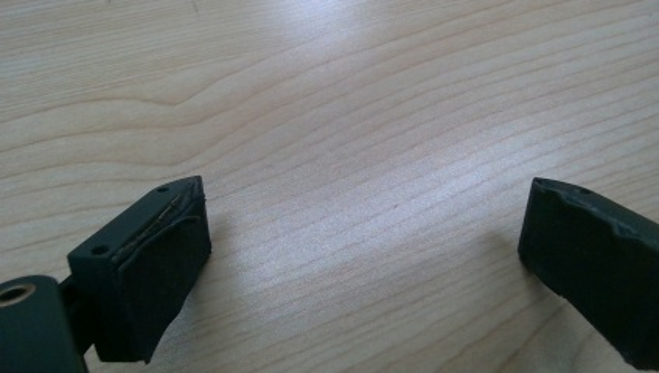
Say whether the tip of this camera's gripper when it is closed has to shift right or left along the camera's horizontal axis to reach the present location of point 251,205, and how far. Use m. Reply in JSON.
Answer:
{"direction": "left", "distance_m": 0.034}

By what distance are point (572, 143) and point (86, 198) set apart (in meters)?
0.159

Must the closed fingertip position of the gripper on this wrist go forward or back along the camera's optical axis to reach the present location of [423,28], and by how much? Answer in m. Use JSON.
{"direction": "forward", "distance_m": 0.021}

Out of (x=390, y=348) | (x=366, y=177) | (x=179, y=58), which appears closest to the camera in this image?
(x=390, y=348)

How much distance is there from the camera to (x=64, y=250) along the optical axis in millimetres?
98

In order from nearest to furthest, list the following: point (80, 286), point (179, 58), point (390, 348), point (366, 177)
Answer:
1. point (80, 286)
2. point (390, 348)
3. point (366, 177)
4. point (179, 58)

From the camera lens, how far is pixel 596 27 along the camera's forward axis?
0.135m

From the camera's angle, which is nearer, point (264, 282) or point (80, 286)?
point (80, 286)

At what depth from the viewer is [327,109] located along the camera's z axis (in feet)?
0.389

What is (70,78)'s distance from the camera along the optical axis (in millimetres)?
126

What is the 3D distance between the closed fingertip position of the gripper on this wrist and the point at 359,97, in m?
0.040

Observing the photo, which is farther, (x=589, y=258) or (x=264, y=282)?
(x=264, y=282)

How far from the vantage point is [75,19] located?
0.139 metres

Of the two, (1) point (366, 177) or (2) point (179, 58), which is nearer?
(1) point (366, 177)

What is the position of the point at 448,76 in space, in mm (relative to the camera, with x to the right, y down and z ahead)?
(44, -41, 124)

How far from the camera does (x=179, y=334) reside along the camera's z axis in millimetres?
89

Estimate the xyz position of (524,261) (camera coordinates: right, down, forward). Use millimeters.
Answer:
(55, 21, 94)

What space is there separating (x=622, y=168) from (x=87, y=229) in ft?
0.552

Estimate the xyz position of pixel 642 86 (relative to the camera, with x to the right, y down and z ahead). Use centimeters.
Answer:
(11.3, -3.6, 12.2)

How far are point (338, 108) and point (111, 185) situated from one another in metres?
0.079

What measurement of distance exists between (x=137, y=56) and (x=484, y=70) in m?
0.132

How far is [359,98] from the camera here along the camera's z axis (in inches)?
4.74

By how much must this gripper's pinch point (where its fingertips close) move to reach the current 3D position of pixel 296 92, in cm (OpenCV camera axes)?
(-2.2, -4.1, 0.8)

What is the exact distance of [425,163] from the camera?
0.109m

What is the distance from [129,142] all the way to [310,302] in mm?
81

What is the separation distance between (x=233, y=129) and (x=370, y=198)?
2.05 inches

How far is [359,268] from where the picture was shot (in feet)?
0.314
